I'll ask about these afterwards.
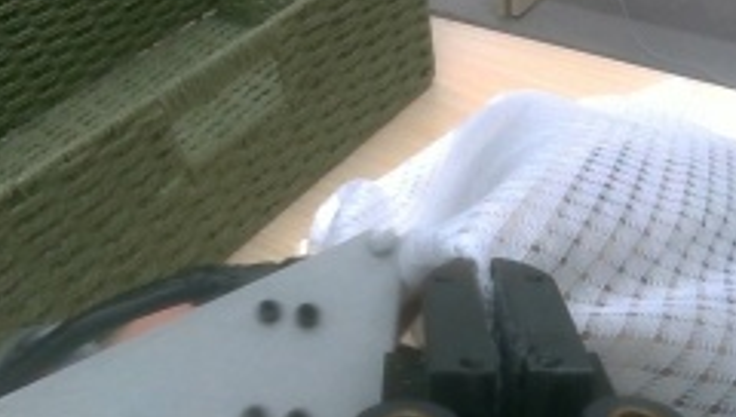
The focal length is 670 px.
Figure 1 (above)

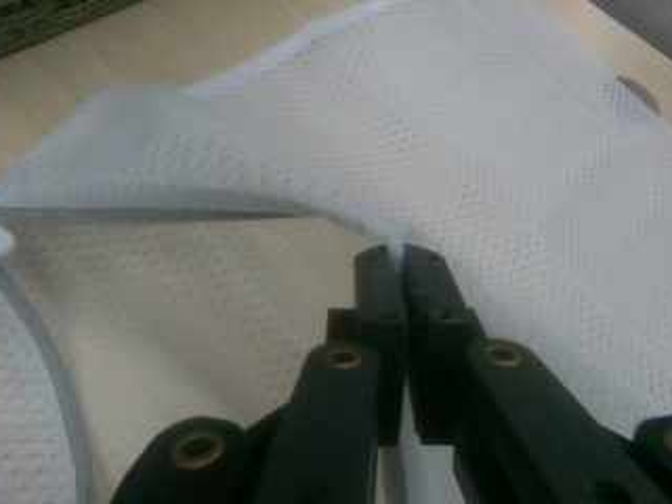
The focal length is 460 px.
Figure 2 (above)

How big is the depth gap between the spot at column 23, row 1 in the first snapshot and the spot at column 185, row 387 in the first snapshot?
17 inches more distance.
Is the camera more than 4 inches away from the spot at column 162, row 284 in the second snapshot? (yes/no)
yes
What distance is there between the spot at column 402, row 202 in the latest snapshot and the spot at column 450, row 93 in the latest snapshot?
Around 4 inches.
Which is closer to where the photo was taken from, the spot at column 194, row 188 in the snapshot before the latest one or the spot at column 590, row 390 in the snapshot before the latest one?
It's the spot at column 590, row 390 in the snapshot before the latest one.
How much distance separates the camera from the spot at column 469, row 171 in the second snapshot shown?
I'd estimate 11 inches.
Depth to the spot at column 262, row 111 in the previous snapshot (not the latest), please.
Depth: 16 inches.
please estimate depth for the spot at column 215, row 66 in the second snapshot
The depth is 11 inches.
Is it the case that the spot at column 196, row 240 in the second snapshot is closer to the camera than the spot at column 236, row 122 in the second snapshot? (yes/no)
yes
